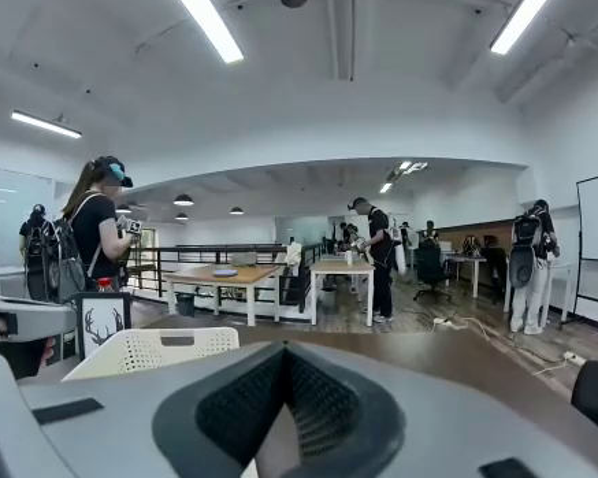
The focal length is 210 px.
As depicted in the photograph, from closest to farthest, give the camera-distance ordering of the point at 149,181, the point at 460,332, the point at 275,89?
the point at 460,332, the point at 275,89, the point at 149,181

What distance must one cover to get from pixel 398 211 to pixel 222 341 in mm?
5430

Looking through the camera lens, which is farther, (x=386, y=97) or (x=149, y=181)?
(x=149, y=181)

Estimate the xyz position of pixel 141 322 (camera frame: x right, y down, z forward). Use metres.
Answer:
(-2.123, 1.132, 2.257)

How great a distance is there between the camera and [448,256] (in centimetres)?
372.8

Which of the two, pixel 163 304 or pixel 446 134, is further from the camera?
pixel 163 304

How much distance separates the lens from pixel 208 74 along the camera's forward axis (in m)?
2.56

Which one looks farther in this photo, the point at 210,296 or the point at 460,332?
the point at 210,296

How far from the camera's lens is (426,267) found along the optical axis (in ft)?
11.88

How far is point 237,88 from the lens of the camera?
9.109ft

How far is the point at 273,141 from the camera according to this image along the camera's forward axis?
2.75 meters

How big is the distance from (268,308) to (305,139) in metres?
2.43

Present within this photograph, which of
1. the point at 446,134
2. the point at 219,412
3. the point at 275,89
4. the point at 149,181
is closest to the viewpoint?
the point at 219,412

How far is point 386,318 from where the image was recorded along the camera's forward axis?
8.547 ft

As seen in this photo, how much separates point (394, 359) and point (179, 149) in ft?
12.51

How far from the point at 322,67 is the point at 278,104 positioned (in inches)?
33.48

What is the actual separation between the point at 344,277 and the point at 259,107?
4.17 meters

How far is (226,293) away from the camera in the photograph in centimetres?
317.5

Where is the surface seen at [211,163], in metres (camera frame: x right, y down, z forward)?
(-1.326, -1.156, 2.906)

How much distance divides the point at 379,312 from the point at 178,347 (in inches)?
114.24

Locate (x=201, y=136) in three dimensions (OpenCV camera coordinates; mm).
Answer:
(-1535, -1651, 2920)

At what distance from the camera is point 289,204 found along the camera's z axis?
5254mm

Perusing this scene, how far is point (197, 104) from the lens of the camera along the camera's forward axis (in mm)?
2881
